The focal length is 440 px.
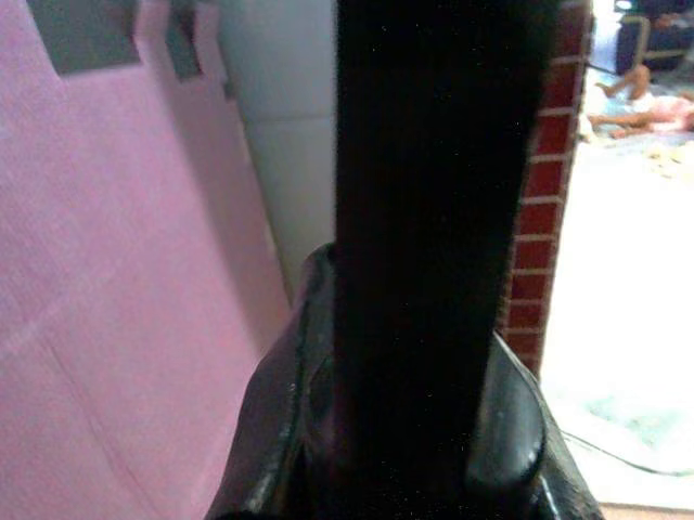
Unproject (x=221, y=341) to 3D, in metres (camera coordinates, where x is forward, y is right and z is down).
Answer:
(0.346, -0.099, 0.067)

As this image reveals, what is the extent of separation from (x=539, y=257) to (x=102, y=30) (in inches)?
19.13

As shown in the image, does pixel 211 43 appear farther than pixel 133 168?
Yes

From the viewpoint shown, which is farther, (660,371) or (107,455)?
(660,371)

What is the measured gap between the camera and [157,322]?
0.271 metres

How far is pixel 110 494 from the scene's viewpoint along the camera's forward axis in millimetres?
218

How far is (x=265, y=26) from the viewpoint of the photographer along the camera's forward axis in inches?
18.31

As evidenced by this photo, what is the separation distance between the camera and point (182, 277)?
0.304m

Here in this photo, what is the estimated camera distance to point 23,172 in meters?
0.193

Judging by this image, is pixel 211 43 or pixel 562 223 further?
pixel 562 223

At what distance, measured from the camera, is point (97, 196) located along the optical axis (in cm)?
23.3

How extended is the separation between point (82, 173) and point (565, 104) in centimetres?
43.1

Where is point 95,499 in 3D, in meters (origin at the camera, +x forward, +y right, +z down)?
(0.210, -0.120, 0.116)

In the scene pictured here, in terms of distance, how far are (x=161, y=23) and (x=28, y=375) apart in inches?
9.87

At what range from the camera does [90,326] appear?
218 mm

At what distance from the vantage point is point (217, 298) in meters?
0.348

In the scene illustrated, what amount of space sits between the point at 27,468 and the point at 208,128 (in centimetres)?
26.7

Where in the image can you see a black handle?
(428, 218)
